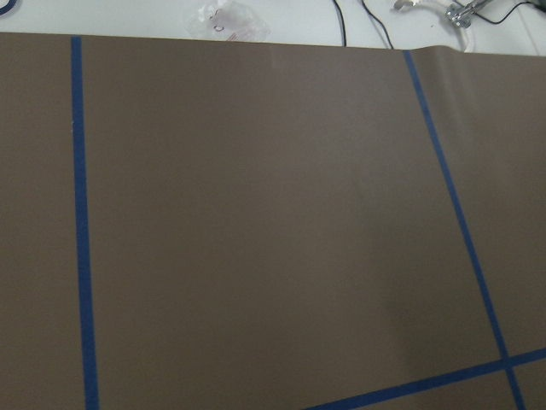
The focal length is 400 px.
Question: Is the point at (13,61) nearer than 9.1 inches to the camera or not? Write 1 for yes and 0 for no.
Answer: 0

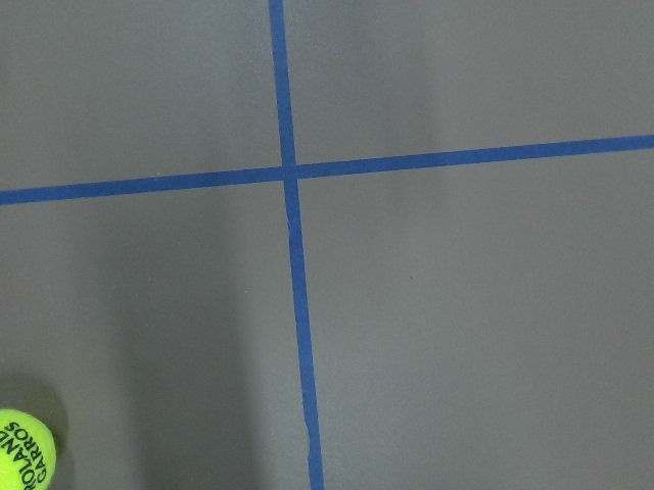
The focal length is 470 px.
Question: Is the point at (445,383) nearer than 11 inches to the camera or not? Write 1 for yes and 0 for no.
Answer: 0

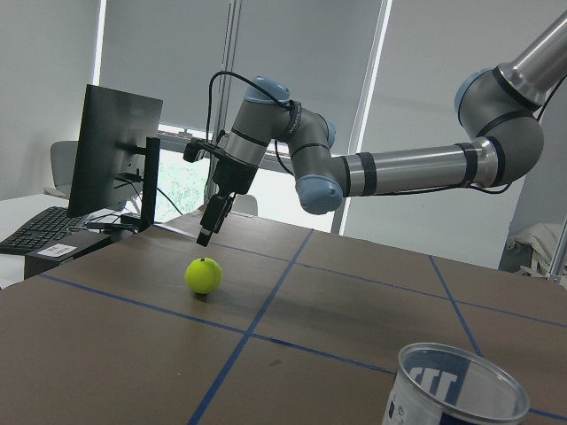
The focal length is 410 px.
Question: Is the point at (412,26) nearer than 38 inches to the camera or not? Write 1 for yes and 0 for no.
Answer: 0

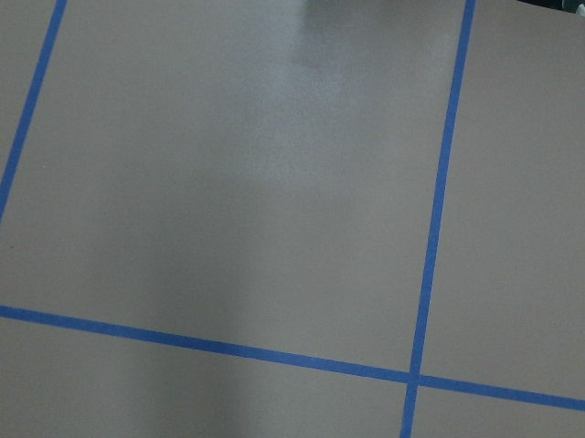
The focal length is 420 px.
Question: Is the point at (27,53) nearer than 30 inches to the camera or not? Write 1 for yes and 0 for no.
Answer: 1

